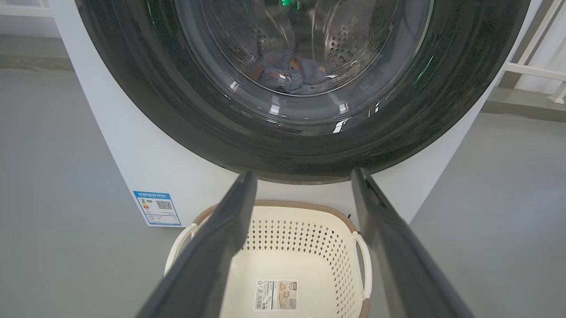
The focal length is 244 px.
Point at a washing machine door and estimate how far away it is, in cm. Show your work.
Location: (143, 85)
Endpoints: (110, 72), (497, 72)
Size in the image = 497 - 110 = 387 px
True size ≈ 46.9 cm
Distance from the camera = focal length × true size / size in the image = 244 × 46.9 / 387 = 29.6 cm
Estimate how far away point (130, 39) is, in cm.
27.0
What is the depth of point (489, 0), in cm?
25.2
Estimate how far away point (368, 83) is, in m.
0.356
